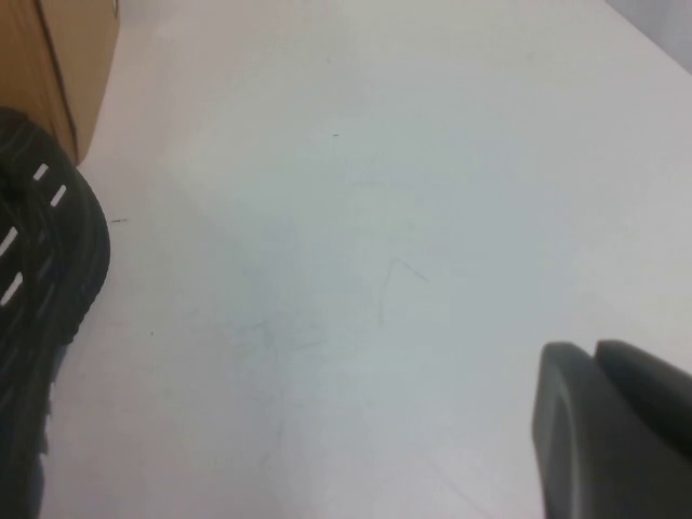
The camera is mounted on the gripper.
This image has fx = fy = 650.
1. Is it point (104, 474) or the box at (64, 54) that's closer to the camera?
Point (104, 474).
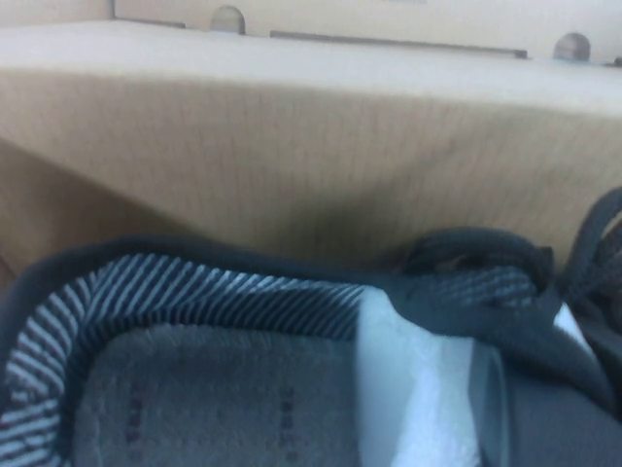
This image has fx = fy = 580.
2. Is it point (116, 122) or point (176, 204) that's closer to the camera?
Point (116, 122).
